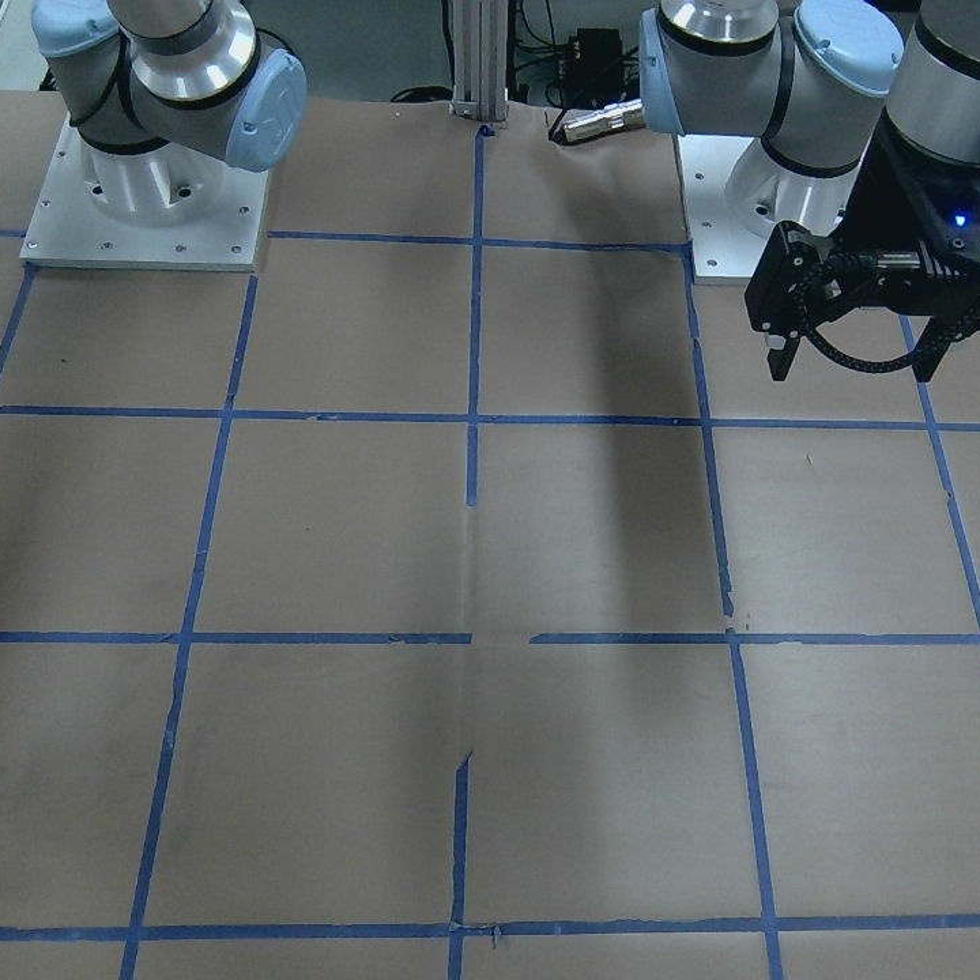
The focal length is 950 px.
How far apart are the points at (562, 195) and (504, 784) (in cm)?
69.7
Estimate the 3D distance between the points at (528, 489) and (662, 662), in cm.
21.4
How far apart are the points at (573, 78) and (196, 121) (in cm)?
153.2
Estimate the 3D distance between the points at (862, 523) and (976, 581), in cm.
11.7
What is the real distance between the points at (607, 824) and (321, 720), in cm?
25.5
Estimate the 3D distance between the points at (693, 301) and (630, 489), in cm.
25.3
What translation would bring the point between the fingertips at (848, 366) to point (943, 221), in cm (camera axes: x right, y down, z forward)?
-1.2, -4.2, -17.1
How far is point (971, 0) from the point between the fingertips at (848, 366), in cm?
23.9
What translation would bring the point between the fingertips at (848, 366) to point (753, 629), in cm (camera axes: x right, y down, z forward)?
-0.1, 20.3, 26.9
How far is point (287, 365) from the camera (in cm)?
99.0
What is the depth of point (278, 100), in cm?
89.2
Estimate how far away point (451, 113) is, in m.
1.179
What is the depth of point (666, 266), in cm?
108.8
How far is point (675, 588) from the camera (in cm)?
88.4
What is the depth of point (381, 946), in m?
0.722
